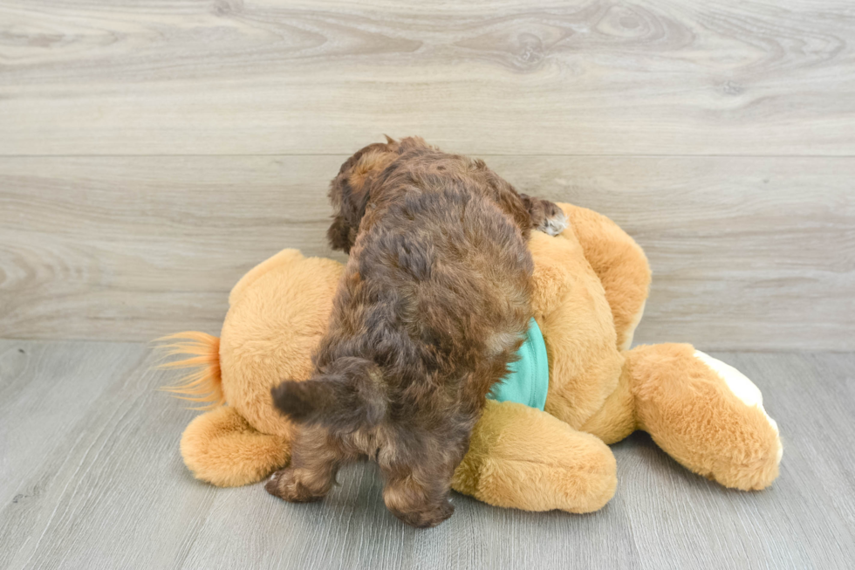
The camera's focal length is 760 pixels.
Which is nearer to the camera, would you say: the puppy seen at (413, 324) or pixel (793, 442)?
[1] pixel (793, 442)
[2] the puppy seen at (413, 324)

[2] the puppy seen at (413, 324)

So how far away from us is the plush stuffed animal seen at (508, 431) in this picture?
[1] 63.6cm
[2] 126.2cm

[1] 63.6cm

I'm wondering how far the plush stuffed animal seen at (508, 431) is from the puppy seen at (413, 324).
[1] 5.6cm
[2] 14.4cm
[3] 9.0cm

[2] 14.4cm

Measure how far pixel (432, 267) and pixel (582, 459) are from each other.
[1] 21.0cm
[2] 5.3cm
[3] 10.6cm

[1] 21.0cm

How far does pixel (130, 374) lie from the point of view of this shot?
[1] 137.5cm
[2] 89.3cm

[2] 89.3cm

Estimate the distance that separates pixel (793, 442) and pixel (130, 374).
[1] 284.9cm
[2] 144.0cm
[3] 72.8cm

[3] 72.8cm

What depth does the camera see pixel (582, 459) at?
[1] 97.8cm
[2] 62.8cm

[2] 62.8cm

Tell me the distance from the viewpoint to pixel (432, 267).
[1] 56.7cm
[2] 98.2cm

[1] 56.7cm

